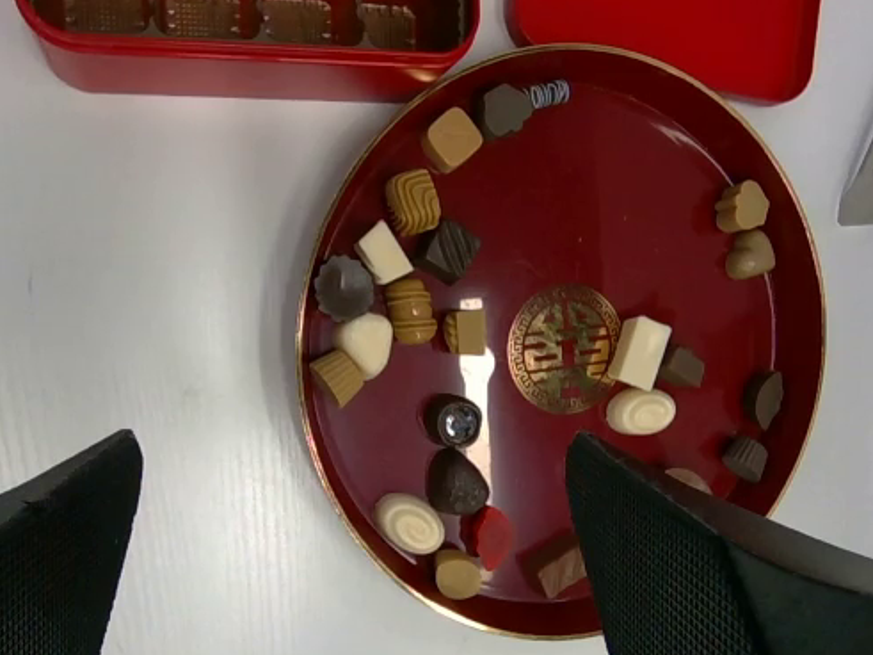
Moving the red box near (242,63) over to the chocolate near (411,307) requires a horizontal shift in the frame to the right.
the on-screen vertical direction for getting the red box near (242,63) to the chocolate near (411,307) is down
